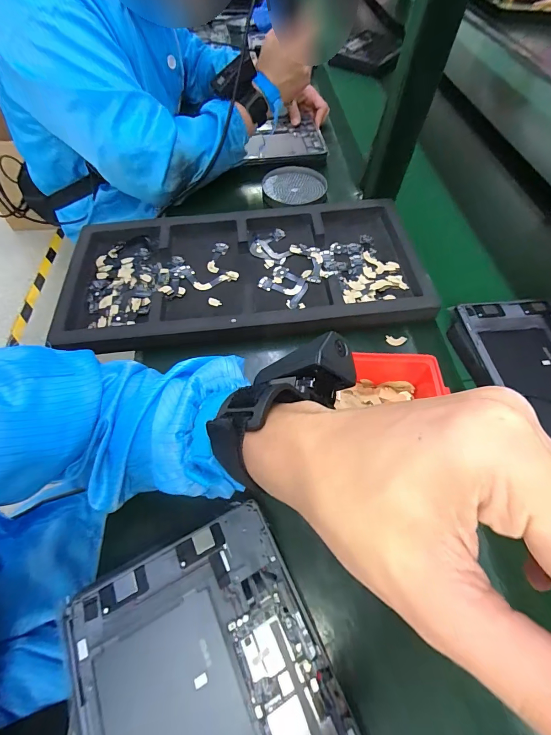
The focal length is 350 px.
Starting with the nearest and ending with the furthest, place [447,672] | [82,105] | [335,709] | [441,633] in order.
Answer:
[441,633], [335,709], [447,672], [82,105]

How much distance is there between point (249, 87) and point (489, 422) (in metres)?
0.626

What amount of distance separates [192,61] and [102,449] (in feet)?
2.783

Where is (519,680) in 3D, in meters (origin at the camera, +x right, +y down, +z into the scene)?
(0.063, 0.079, 0.102)

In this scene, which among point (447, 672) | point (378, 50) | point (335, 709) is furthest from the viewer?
point (378, 50)

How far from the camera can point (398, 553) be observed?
0.120m

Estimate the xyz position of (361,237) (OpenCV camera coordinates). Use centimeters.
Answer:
(12.9, -20.4, 50.6)

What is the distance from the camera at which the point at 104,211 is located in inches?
25.31

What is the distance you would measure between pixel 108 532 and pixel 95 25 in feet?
1.993

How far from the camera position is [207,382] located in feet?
0.735

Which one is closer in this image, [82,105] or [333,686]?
[333,686]

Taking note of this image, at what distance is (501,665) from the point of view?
10.5 cm

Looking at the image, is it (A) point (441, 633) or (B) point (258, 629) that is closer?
(A) point (441, 633)

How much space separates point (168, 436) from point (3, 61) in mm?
576

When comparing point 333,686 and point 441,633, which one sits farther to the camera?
point 333,686

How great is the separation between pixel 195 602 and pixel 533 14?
2.005 m

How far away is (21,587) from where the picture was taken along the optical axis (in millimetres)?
398

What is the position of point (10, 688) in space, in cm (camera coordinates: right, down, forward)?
(-23.4, 27.3, 34.4)

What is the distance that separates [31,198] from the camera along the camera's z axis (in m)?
0.651

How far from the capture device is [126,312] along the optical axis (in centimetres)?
44.9

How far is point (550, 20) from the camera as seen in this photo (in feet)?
3.715

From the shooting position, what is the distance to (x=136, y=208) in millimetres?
640

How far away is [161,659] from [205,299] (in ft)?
1.174
